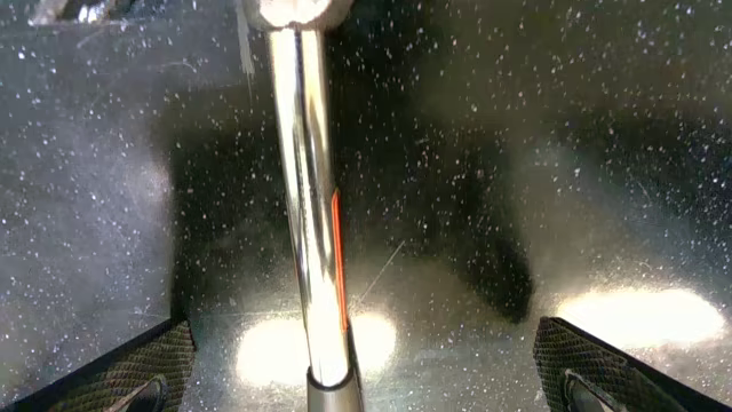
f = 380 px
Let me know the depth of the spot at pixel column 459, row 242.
~9.4cm
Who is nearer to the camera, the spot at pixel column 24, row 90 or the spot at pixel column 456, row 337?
the spot at pixel column 24, row 90
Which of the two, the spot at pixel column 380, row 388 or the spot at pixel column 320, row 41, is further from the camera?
the spot at pixel column 380, row 388
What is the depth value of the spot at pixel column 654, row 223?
~9.5cm
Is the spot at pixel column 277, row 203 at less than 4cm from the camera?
no
